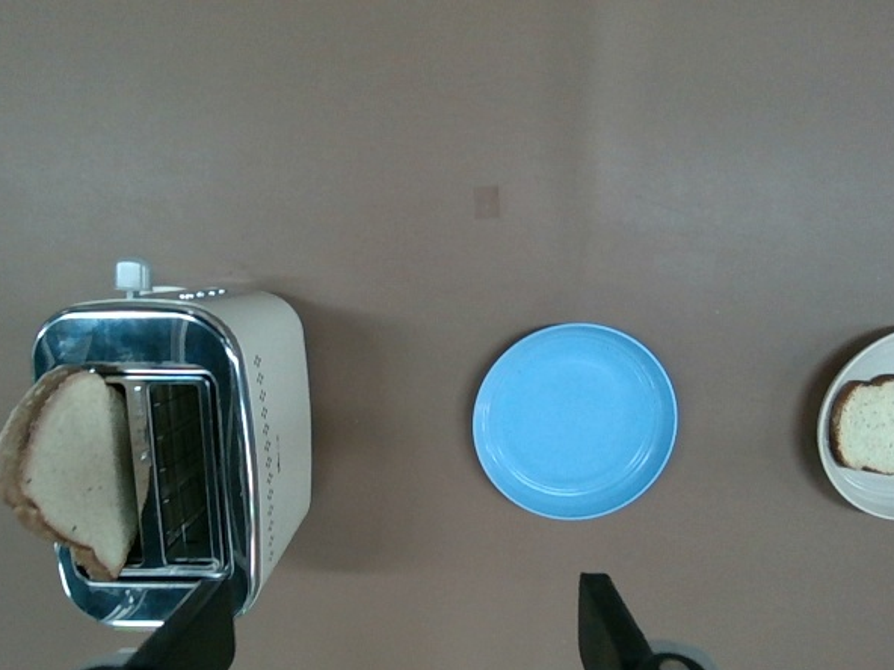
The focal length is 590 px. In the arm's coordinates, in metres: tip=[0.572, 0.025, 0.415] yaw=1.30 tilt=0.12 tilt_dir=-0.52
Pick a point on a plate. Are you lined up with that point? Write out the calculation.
Plate: pixel (574, 414)
Where the gripper would land: (448, 345)
Offset right in the picture ≈ 0.125 m
Offset up in the picture ≈ -0.071 m
Picture right, in the arm's axes = (cos(yaw), sin(yaw)) = (cos(1.30), sin(1.30)) = (0.267, 0.964)
Picture up, in the arm's axes = (-sin(yaw), cos(yaw)) = (-0.964, 0.267)
Move = offset right × picture right + offset up × picture up = 0.125 × (0.267, 0.964) + (-0.071) × (-0.964, 0.267) = (0.102, 0.102) m
New position = tip + move = (0.572, 0.025) + (0.102, 0.102) = (0.674, 0.127) m
Length of the move = √(0.102² + 0.102²) = 0.144 m
Lined up (within 0.02 m)? 0.144 ≥ 0.02, so no
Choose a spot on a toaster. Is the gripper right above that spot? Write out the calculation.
Toaster: pixel (206, 362)
Where the gripper would land: (448, 345)
Offset right in the picture ≈ -0.160 m
Offset up in the picture ≈ 0.021 m (measured parallel to the ground, though from here the point appears below the landing spot)
Picture right, in the arm's axes = (cos(yaw), sin(yaw)) = (cos(1.30), sin(1.30)) = (0.267, 0.964)
Picture up, in the arm's axes = (-sin(yaw), cos(yaw)) = (-0.964, 0.267)
Move = offset right × picture right + offset up × picture up = -0.160 × (0.267, 0.964) + 0.021 × (-0.964, 0.267) = (-0.063, -0.149) m
New position = tip + move = (0.572, 0.025) + (-0.063, -0.149) = (0.509, -0.124) m
Length of the move = √((-0.063)² + (-0.149)²) = 0.162 m
Lined up (within 0.02 m)? 0.162 ≥ 0.02, so no
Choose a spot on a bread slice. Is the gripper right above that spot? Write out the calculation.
Bread slice: pixel (61, 468)
Where the gripper would land: (448, 345)
Offset right in the picture ≈ -0.238 m
Offset up in the picture ≈ -0.035 m
Picture right, in the arm's axes = (cos(yaw), sin(yaw)) = (cos(1.30), sin(1.30)) = (0.267, 0.964)
Picture up, in the arm's axes = (-sin(yaw), cos(yaw)) = (-0.964, 0.267)
Move = offset right × picture right + offset up × picture up = -0.238 × (0.267, 0.964) + (-0.035) × (-0.964, 0.267) = (-0.030, -0.239) m
New position = tip + move = (0.572, 0.025) + (-0.030, -0.239) = (0.542, -0.214) m
Length of the move = √((-0.030)² + (-0.239)²) = 0.241 m
Lined up (within 0.02 m)? 0.241 ≥ 0.02, so no
